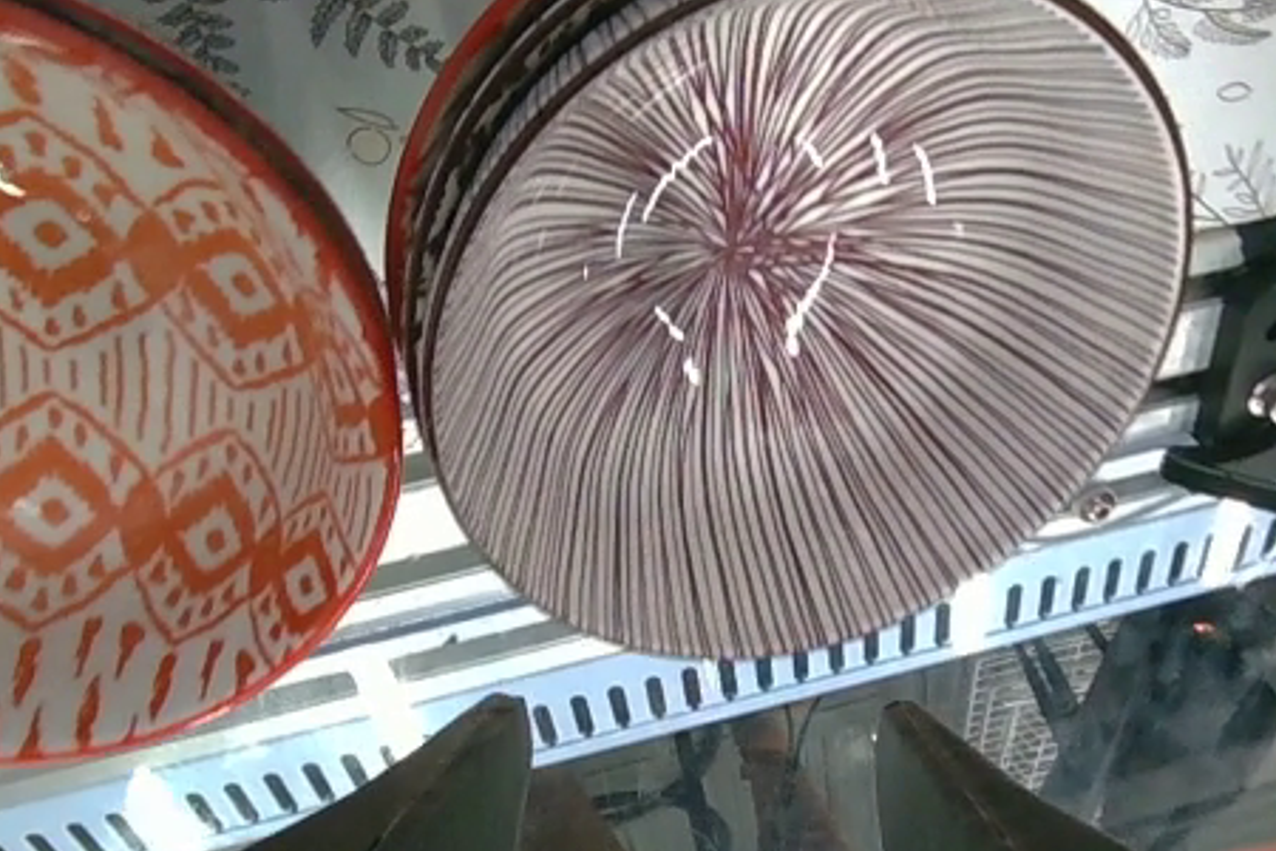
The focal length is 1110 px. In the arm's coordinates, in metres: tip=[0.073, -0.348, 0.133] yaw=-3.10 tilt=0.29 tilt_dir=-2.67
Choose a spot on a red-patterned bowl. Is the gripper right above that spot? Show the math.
Red-patterned bowl: pixel (109, 429)
Going straight down, the gripper lands at: (629, 552)
Offset right in the image ~ -0.082 m
Offset up in the image ~ 0.002 m
Image right, in the arm's axes = (cos(yaw), sin(yaw)) = (cos(-3.10), sin(-3.10)) = (-0.999, -0.042)
Image up, in the arm's axes = (-sin(yaw), cos(yaw)) = (0.042, -0.999)
Move = offset right * image right + offset up * image up = -0.082 * (-0.999, -0.042) + 0.002 * (0.042, -0.999) = (0.082, 0.001) m
Target = tip + move = (0.073, -0.348) + (0.082, 0.001) = (0.155, -0.347) m
Length of the move = sqrt(0.082**2 + 0.001**2) = 0.082 m
Lined up (within 0.02 m)? 0.082 >= 0.02, so no
